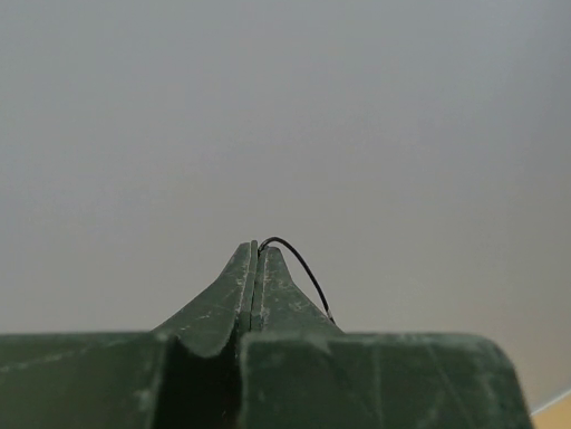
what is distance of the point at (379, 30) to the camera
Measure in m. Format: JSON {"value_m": 0.537}
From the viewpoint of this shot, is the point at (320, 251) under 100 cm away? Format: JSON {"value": true}
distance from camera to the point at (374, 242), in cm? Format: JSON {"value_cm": 60.5}
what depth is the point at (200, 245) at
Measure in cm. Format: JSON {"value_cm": 51.7}
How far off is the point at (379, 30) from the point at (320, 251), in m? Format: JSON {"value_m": 0.289}
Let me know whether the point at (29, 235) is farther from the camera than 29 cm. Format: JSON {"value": true}
